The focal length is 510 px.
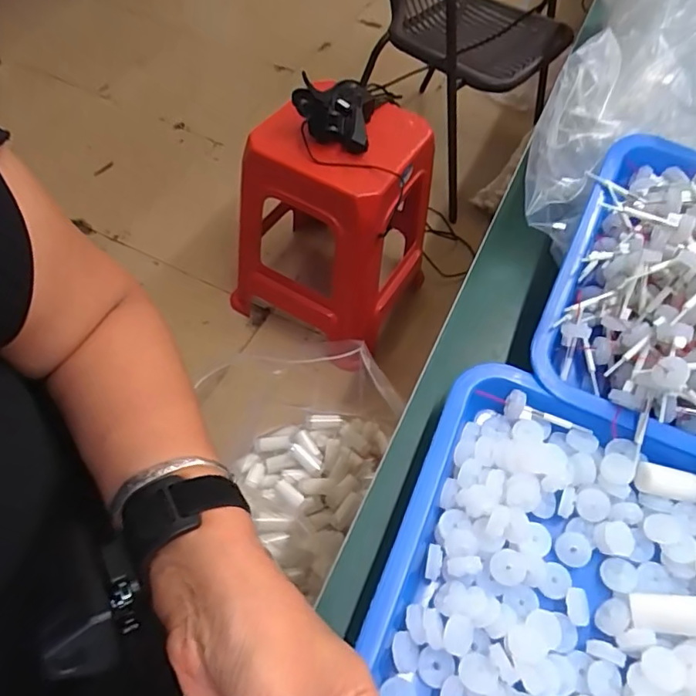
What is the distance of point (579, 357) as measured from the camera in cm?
39.9

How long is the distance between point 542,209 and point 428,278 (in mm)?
948

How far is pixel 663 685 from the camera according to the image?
0.279 metres

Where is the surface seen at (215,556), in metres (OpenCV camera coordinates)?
(-0.059, 0.093, 0.229)

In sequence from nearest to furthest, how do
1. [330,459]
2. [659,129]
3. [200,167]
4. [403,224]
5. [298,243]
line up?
1. [659,129]
2. [330,459]
3. [403,224]
4. [298,243]
5. [200,167]

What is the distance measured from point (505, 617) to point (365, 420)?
43.5cm

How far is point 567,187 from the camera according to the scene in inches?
18.30

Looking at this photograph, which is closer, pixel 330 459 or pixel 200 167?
pixel 330 459

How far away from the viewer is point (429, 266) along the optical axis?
55.94 inches

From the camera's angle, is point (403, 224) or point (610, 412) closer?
point (610, 412)

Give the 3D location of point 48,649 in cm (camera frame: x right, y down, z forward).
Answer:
(-12.4, 12.5, 21.3)

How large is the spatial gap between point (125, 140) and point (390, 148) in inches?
44.31

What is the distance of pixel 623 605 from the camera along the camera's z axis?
307mm

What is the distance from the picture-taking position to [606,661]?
29.2 centimetres

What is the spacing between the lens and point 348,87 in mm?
999

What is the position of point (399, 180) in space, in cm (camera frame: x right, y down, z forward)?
(9.2, -30.0, 92.3)

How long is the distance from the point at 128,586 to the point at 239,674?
0.241 ft

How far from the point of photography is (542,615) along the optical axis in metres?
0.301

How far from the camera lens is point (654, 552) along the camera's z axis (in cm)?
33.2

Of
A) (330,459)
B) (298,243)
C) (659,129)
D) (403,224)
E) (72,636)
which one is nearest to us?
(72,636)

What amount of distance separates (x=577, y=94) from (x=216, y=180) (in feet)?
4.649

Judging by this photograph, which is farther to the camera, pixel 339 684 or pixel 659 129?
pixel 659 129

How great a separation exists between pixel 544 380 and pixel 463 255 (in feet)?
4.052
